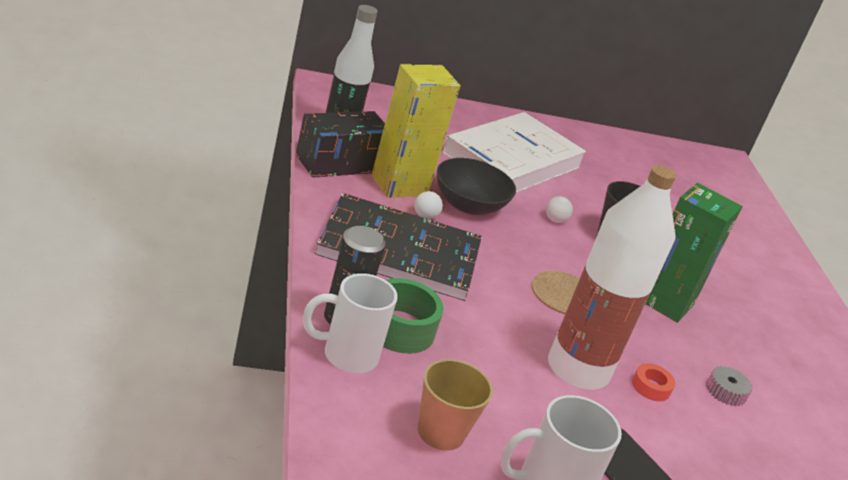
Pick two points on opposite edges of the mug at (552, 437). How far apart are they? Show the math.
True span ≈ 12.1 cm
Edges: (512, 437), (620, 437)
Span in the image = 620 − 512 = 108 px
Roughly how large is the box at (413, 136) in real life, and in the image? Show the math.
True span ≈ 20.9 cm
Edges: (398, 196), (432, 65)
Span in the image = √((432 − 398)² + (196 − 65)²) = 135 px
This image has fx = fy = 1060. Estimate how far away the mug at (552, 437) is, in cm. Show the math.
Depth = focal length × true span ÷ span in the image = 1060 × 12.1 ÷ 108 = 118.8 cm
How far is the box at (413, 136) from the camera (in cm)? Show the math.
Depth = focal length × true span ÷ span in the image = 1060 × 20.9 ÷ 135 = 164.1 cm
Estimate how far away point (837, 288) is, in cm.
329.1
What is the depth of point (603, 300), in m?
1.315
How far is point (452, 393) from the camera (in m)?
1.261
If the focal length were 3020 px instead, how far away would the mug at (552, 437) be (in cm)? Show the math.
Depth = focal length × true span ÷ span in the image = 3020 × 12.1 ÷ 108 = 338.4 cm
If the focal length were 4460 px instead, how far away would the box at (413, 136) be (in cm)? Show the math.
Depth = focal length × true span ÷ span in the image = 4460 × 20.9 ÷ 135 = 690.5 cm
